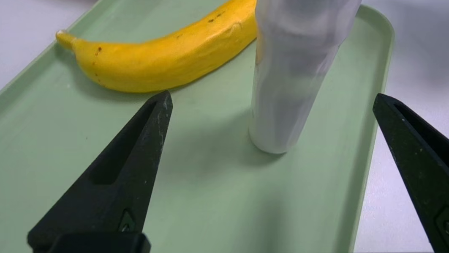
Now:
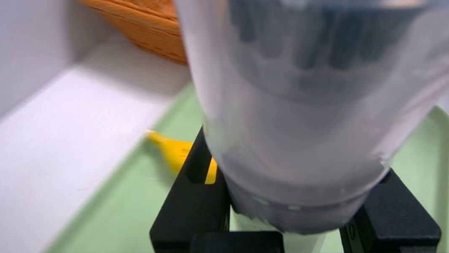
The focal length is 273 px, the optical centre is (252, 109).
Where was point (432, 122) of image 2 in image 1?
[373, 32]
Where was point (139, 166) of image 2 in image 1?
[51, 73]
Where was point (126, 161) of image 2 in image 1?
[33, 67]
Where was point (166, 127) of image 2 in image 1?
[83, 31]
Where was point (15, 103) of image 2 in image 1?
out of view
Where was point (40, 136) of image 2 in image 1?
out of view
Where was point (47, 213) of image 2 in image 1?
out of view
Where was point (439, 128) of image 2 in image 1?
[379, 38]
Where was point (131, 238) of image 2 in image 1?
[40, 145]
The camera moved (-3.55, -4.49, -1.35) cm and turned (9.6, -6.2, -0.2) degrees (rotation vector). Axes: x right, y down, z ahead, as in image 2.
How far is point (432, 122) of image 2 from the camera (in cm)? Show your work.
Match in image 1: (373, 32)
Lens distortion: small
With the camera's turn undone = (373, 32) rotated by (-9.6, 6.2, 0.2) degrees = (406, 77)
Disparity in y = 77 − 122 = -45 px
Pixels from centre = 77 − 109 = -32 px
Depth = (focal length × move down − pixels from centre × move ahead) ÷ disparity = (273 × (-4.49) − (-32) × (-1.35)) ÷ (-45) = (-1225.77 − 43.2) ÷ (-45) = -1268.97 ÷ (-45) = 28.2 cm
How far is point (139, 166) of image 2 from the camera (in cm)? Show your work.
Match in image 1: (51, 73)
Lens distortion: small
With the camera's turn undone = (51, 73) rotated by (-9.6, 6.2, 0.2) degrees = (95, 119)
Disparity in y = 119 − 166 = -47 px
Pixels from centre = 119 − 109 = 10 px
Depth = (focal length × move down − pixels from centre × move ahead) ÷ disparity = (273 × (-4.49) − 10 × (-1.35)) ÷ (-47) = (-1225.77 − (-13.5)) ÷ (-47) = -1212.27 ÷ (-47) = 25.8 cm
